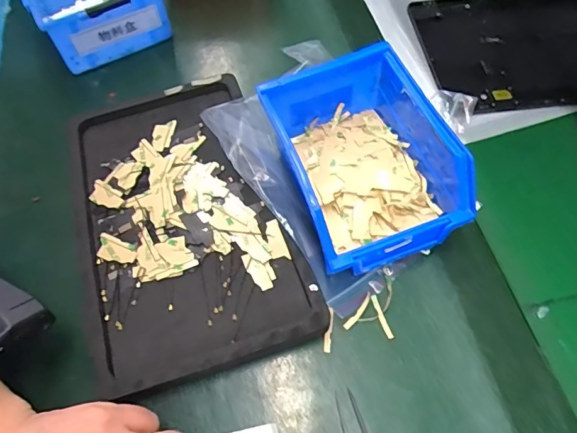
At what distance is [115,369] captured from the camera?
0.283 metres

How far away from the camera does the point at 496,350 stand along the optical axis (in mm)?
298

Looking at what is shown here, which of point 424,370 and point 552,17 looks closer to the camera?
point 424,370

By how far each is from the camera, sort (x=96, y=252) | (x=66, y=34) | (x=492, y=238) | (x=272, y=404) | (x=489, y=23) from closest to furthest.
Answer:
(x=272, y=404) → (x=96, y=252) → (x=492, y=238) → (x=66, y=34) → (x=489, y=23)

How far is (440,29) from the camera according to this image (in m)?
0.474

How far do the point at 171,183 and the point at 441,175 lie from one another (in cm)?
20.7

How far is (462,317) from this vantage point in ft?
1.015

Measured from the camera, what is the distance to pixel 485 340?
30.1 cm

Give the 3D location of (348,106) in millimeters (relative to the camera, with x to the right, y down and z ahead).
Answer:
(48, -90, 370)

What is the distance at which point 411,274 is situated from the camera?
323 mm

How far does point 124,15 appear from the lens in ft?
1.463

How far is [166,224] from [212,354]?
0.356ft

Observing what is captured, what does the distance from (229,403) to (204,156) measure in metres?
0.195

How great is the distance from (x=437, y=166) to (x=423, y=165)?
0.010 metres

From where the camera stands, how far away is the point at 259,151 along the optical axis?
1.194 feet

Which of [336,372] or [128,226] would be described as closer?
[336,372]

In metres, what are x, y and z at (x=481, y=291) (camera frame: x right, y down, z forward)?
(0.134, 0.052, 0.320)

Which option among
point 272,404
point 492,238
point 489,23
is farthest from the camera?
point 489,23

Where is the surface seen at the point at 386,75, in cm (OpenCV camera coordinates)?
(7.6, -11.0, 35.6)

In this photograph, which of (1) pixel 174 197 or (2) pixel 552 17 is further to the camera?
(2) pixel 552 17

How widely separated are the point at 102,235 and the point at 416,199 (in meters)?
0.238

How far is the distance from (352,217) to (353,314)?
0.225ft

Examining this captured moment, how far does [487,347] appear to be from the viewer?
29.9 cm
